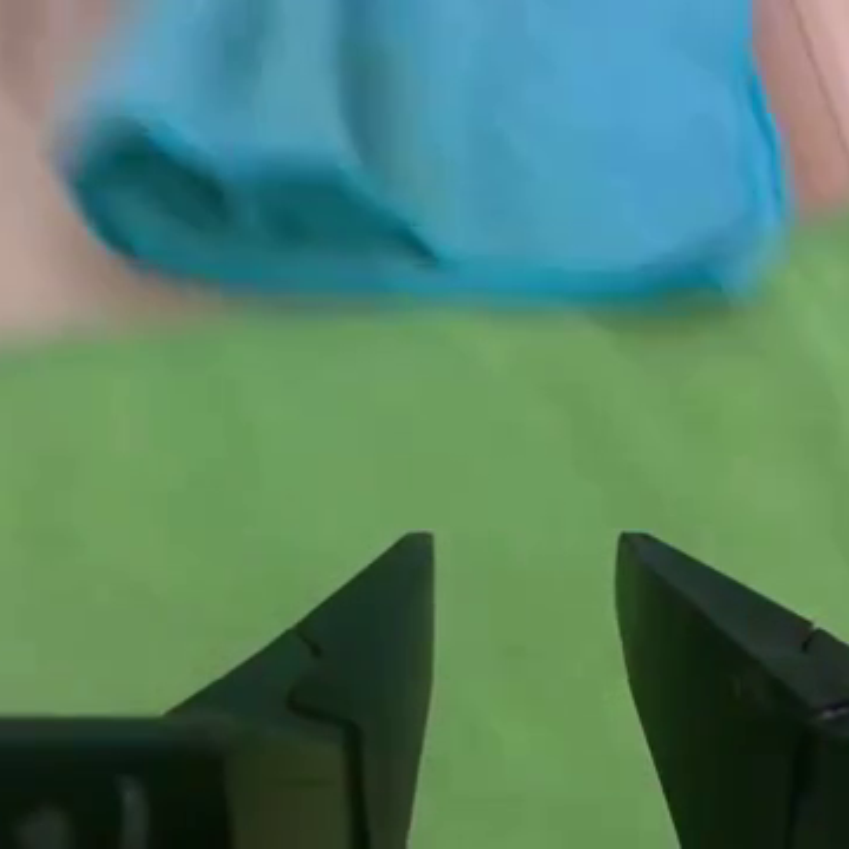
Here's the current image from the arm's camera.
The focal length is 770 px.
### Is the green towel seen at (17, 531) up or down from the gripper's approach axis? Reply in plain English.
The gripper should go down.

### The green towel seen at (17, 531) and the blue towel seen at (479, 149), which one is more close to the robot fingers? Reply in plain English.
Nearer: the green towel

